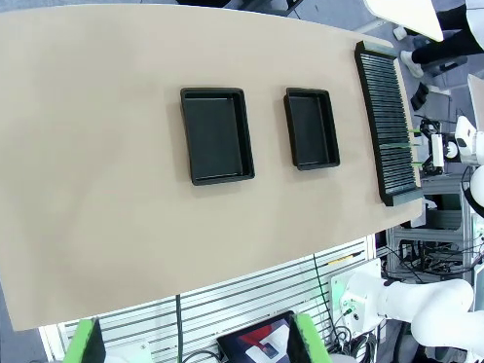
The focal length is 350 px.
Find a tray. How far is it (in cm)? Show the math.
Pixel: (213, 111)
Edges: (187, 137), (247, 129)
Apparent span = sqrt((247 - 187)**2 + (137 - 129)**2) = 61 px
Actual span ~ 12.6 cm
Distance = focal length * actual span / apparent span = 350 * 12.6 / 61 = 72.3 cm
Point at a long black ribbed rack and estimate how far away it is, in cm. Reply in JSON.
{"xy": [374, 57], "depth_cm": 87.7}
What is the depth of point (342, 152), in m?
0.85
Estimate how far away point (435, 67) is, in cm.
253.9
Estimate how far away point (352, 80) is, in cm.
86.5
